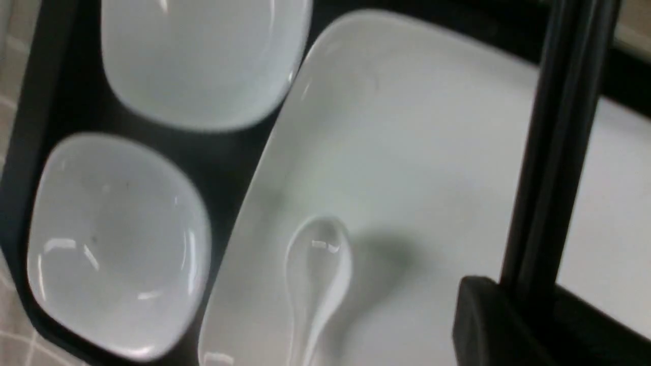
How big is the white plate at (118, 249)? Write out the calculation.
True size ~ 12.9 cm
Edge pixels: (31, 223), (207, 271)
Size in pixels = sqrt((207 - 31)**2 + (271 - 223)**2) = 182 px
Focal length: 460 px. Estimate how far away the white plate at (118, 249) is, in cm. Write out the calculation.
Distance = focal length * true size / size in pixels = 460 * 12.9 / 182 = 32.6 cm
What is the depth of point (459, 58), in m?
0.244
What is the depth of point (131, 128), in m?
0.308
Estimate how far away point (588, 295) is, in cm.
24.8
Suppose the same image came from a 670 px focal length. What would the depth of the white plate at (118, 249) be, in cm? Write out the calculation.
Distance = focal length * true size / size in pixels = 670 * 12.9 / 182 = 47.5 cm
